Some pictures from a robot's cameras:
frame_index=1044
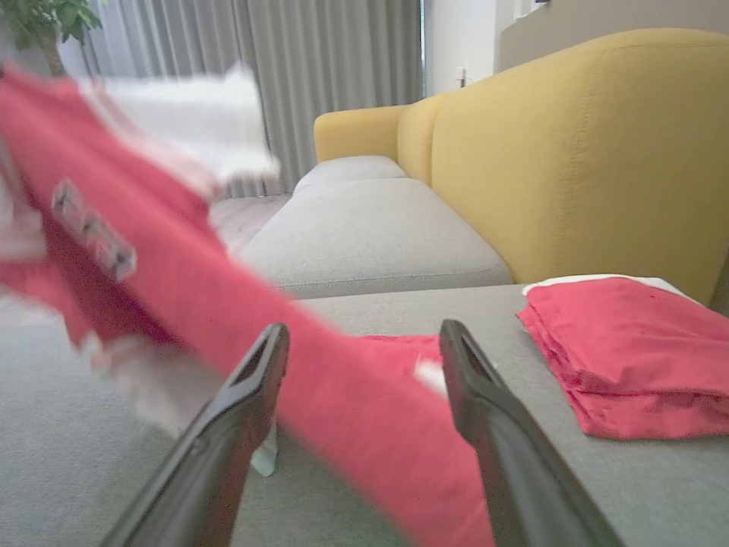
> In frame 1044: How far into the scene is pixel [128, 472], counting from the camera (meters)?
0.22 m
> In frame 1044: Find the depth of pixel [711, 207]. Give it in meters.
0.54 m
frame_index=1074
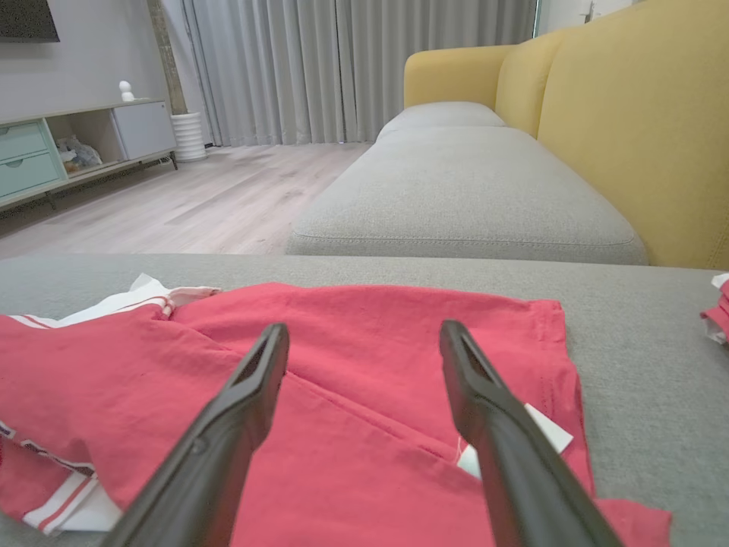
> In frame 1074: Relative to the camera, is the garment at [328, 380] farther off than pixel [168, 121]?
no
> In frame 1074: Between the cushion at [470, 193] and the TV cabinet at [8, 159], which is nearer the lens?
the cushion
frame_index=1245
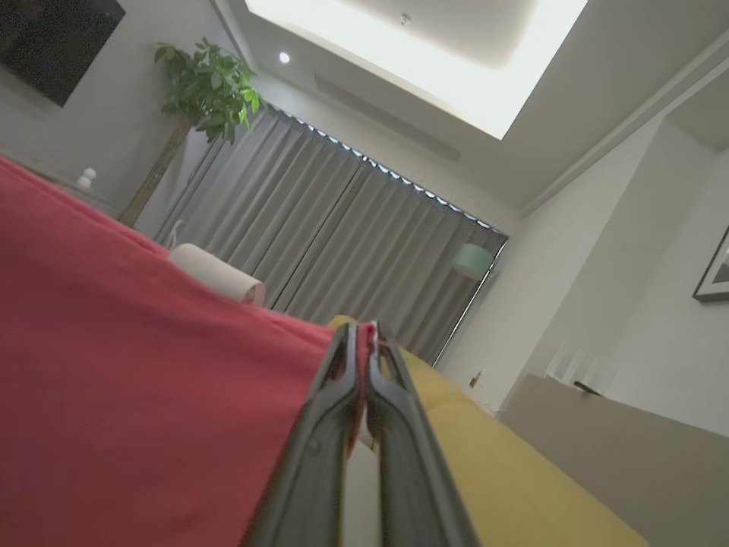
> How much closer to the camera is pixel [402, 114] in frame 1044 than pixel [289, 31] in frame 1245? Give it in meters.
0.58 m
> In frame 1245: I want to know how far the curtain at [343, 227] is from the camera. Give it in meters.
3.51 m
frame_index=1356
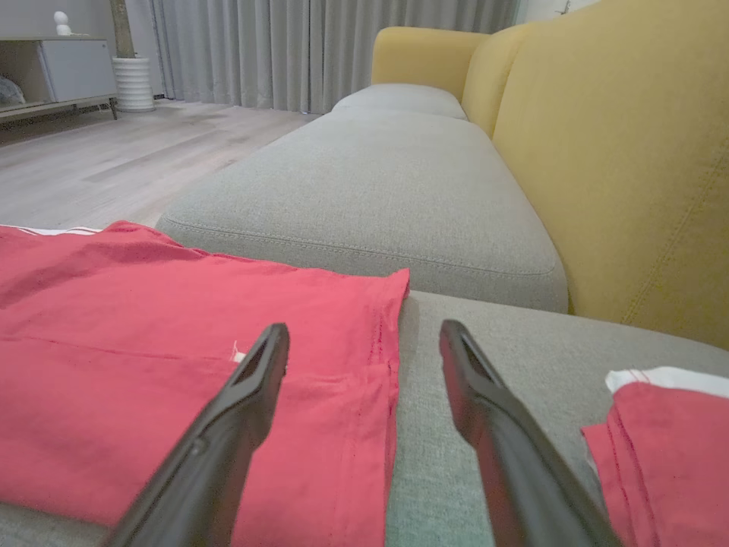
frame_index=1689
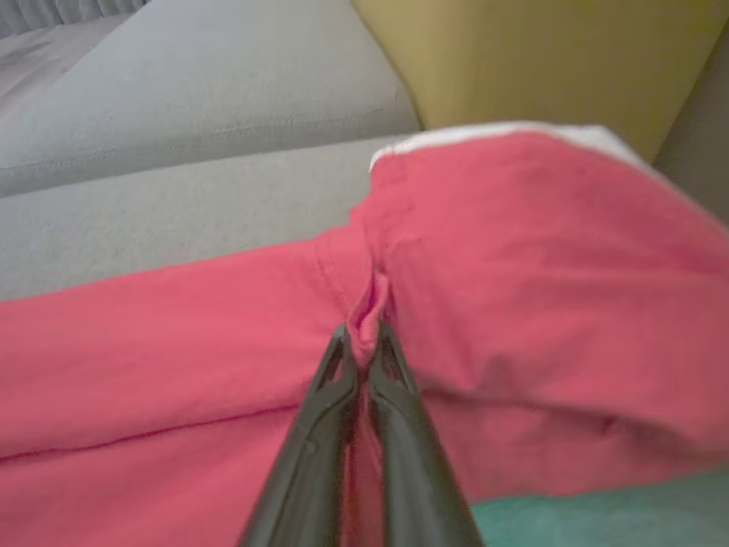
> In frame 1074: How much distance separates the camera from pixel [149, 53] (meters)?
2.93 m
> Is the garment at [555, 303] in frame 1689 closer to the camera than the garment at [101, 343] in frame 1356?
yes
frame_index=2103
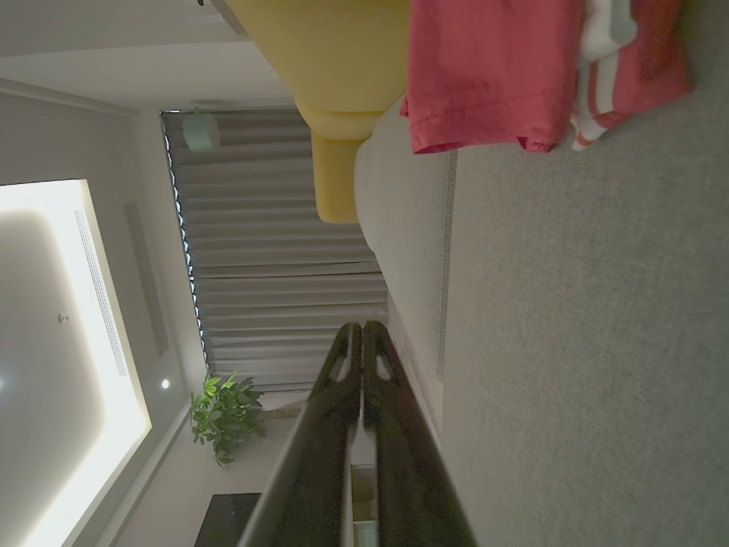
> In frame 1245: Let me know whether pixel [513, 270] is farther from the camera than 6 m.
no
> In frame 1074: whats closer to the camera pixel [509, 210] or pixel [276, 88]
pixel [509, 210]
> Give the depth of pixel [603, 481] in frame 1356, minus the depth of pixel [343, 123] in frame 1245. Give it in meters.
-3.50 m
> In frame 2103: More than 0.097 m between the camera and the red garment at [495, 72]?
yes
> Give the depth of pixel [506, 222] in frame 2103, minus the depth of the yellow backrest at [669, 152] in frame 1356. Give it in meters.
-0.12 m
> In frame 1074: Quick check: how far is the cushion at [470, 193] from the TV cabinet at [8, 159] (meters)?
2.13 m
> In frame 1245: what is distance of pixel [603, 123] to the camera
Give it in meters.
2.13 m
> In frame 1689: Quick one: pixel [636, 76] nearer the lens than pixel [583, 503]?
no
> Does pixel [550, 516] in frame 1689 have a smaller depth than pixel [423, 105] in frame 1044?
yes
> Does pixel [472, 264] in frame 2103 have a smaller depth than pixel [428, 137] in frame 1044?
yes
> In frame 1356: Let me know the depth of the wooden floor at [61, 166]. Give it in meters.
1.64 m
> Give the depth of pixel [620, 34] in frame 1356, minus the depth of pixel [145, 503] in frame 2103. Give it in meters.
-2.24 m
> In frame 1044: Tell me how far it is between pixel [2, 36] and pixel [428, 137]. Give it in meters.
2.99 m
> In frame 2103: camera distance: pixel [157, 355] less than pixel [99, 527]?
no
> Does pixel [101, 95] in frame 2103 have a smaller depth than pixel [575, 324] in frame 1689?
no
